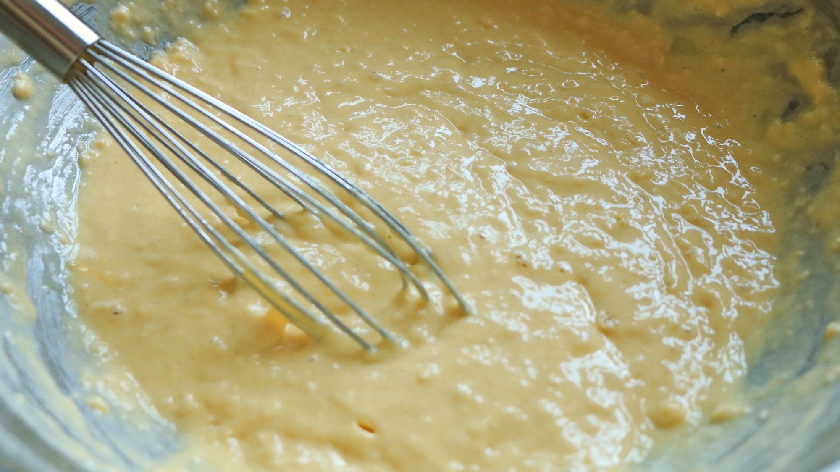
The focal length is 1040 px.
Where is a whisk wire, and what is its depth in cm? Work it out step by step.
Pixel: (292, 169)
Opposite edges: (101, 41), (468, 305)
Size in the image = √((468 − 101)² + (305 − 41)²) = 452 px
True size ≈ 11.7 cm
Distance = focal length × true size ÷ size in the image = 1040 × 11.7 ÷ 452 = 26.9 cm
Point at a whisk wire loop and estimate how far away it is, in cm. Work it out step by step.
Pixel: (169, 144)
Opposite edges: (79, 60), (465, 309)
Size in the image = √((465 − 79)² + (309 − 60)²) = 459 px
True size ≈ 11.8 cm
Distance = focal length × true size ÷ size in the image = 1040 × 11.8 ÷ 459 = 26.7 cm
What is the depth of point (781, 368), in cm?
27.4
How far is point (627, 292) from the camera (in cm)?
28.4
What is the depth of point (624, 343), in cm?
27.6
